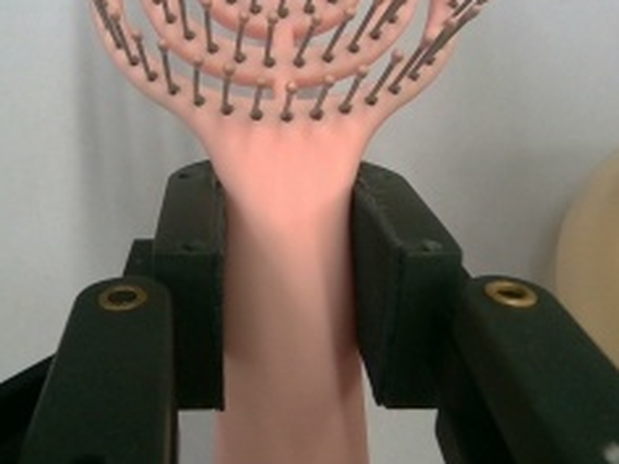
(1) Estimate depth: the point at (93, 35). Roughly is fine.
Solution: 18 cm from the camera.
(2) Tell me if the point at (195, 454) is farther away than the point at (481, 431).
Solution: yes
(3) Check the photo: how much farther is the point at (449, 87) than the point at (502, 334)? Roughly is fine.
Solution: The point at (449, 87) is 12 cm farther back.
(4) How far do you reckon the point at (195, 454) is from the point at (609, 268)? Roughly is fine.
Solution: I'd say 10 cm.
(5) Please determine how far apart the point at (449, 87) and the point at (93, 35) are. Roughly is fine.
Solution: I get 12 cm.
(6) How far back from the lens is the point at (609, 268)? Roughly is fine.
Solution: It's 14 cm away.
